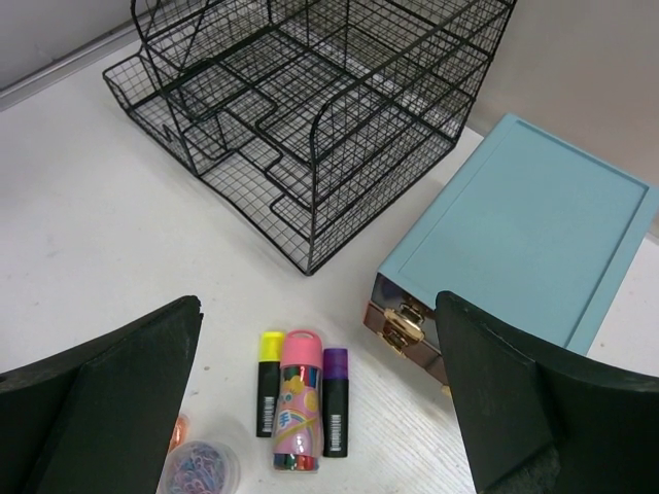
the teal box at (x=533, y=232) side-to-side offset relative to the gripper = 7.0 inches to the right
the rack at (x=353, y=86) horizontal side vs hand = Right
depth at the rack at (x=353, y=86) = 12.5 inches
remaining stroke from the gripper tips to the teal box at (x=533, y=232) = 6.0 inches
